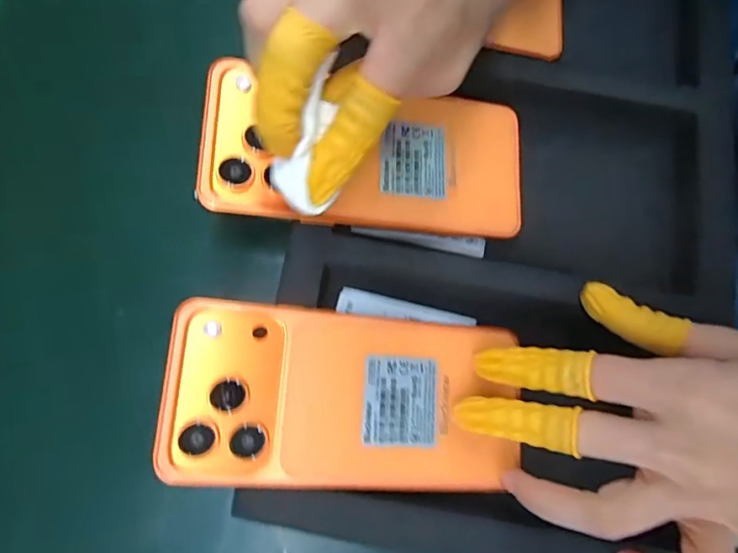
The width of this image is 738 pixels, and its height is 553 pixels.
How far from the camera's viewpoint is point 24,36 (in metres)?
0.309

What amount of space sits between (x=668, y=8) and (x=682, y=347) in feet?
0.717

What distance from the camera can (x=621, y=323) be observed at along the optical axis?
0.226 meters

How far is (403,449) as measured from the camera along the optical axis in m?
0.229

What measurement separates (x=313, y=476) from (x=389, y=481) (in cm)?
3.4

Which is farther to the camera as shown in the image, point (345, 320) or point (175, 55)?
point (175, 55)

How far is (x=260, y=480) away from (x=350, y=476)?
39mm

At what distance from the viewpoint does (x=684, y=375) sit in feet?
0.603

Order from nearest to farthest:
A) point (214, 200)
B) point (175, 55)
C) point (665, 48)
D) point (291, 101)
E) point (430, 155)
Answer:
point (291, 101) < point (214, 200) < point (430, 155) < point (665, 48) < point (175, 55)

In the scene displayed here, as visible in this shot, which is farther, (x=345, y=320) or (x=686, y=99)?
(x=686, y=99)

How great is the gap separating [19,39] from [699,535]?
0.433 metres

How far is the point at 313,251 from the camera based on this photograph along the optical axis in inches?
9.76

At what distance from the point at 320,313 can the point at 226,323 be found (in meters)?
0.042

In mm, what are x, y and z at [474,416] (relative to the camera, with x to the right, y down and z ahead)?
(47, 62, 222)

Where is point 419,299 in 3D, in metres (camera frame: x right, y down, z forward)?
(0.027, 0.012, 0.263)

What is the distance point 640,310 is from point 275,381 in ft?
0.546

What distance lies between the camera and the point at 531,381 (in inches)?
8.58

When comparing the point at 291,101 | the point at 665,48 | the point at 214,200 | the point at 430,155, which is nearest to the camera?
the point at 291,101

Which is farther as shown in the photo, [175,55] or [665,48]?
[175,55]

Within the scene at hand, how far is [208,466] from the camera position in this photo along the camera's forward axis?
0.208 metres

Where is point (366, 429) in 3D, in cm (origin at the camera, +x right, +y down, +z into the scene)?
(-0.1, 7.0, 22.8)

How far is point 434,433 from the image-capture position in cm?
23.3

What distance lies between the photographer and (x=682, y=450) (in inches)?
7.19
